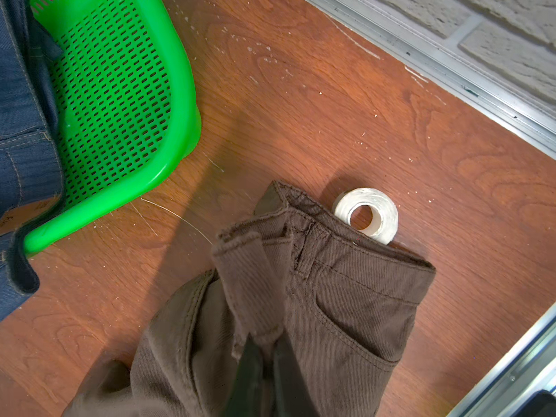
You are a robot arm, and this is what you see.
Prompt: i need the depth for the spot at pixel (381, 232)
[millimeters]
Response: Its depth is about 208mm.

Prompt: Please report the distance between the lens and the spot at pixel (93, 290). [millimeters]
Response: Close to 289mm.

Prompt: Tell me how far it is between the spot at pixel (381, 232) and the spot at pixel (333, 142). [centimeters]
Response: They're about 9.1cm apart.

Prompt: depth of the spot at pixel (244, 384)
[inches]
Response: It's 2.6in away.

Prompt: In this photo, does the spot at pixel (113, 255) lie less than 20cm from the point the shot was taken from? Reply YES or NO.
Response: NO

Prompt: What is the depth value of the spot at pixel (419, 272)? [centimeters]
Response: Somewhere near 21.0cm.

